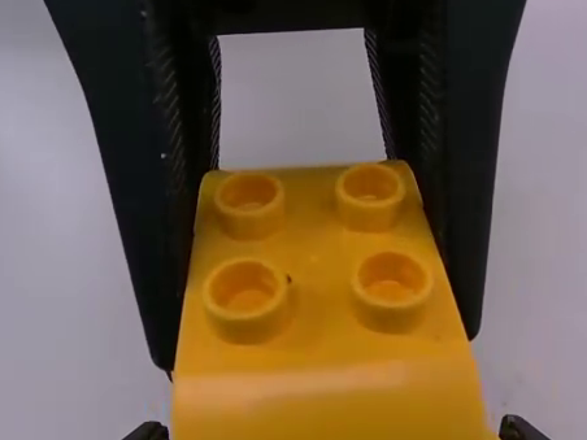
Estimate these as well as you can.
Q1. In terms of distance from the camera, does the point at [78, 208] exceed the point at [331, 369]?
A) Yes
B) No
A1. A

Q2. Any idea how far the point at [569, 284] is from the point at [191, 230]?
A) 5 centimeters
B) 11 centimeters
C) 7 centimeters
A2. B

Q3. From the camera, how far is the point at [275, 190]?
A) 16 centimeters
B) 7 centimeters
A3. B

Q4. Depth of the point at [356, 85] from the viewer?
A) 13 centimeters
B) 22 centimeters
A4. B

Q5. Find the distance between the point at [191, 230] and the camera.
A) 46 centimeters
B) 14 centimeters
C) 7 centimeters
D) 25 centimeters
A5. C

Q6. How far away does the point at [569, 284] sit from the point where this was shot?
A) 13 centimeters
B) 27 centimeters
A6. A

